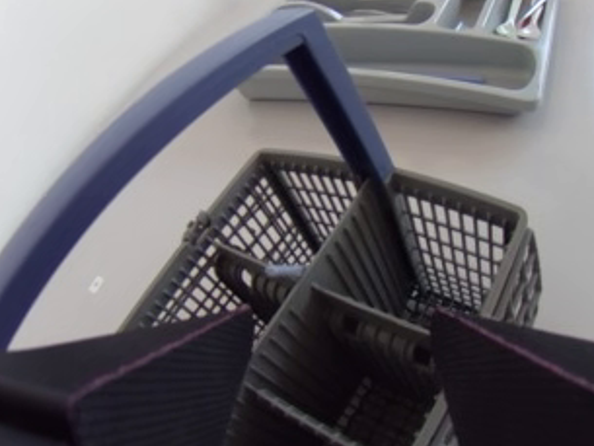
1. which one is more distant point [8, 82] or point [398, 59]
A: point [398, 59] B: point [8, 82]
B
2. What's the length of the vector from point [111, 345] to point [458, 10]?
A: 0.209m B: 0.324m C: 0.135m D: 0.501m
D
3. How far does the camera sit from point [289, 12]?
A: 0.132m B: 0.074m
A
4. Please estimate how far point [394, 242] lies from point [289, 12].
A: 0.221m B: 0.133m C: 0.080m
B
5. Depth-wise, which is further back, point [394, 242] or point [497, 361]?
A: point [394, 242] B: point [497, 361]
A
6. depth from camera for point [111, 345]
A: 0.068m B: 0.148m
A
7. Does the gap between the lens and point [458, 10] exceed 0.22m?
A: No B: Yes
B
